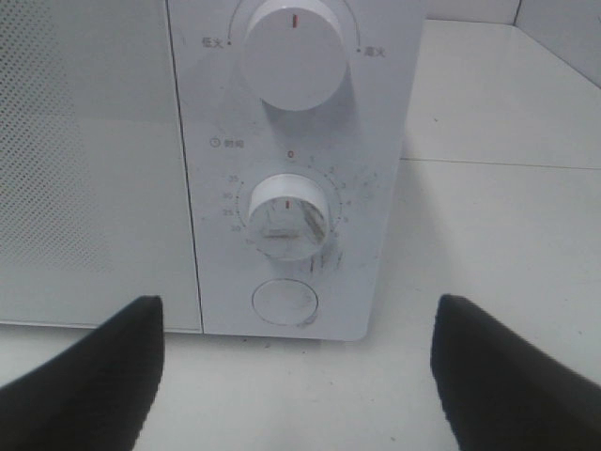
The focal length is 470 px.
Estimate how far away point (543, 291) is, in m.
0.342
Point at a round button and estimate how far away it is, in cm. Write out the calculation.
Position in the image: (285, 301)
Opposite edges: (252, 302), (317, 302)
Size in the image = 317 - 252 = 65 px
Real size ≈ 3.6 cm
Depth = focal length * real size / size in the image = 470 * 3.6 / 65 = 26.0 cm
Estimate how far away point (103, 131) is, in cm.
20.1
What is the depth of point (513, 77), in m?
0.719
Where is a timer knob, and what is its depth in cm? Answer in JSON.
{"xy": [290, 215], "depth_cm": 20.2}
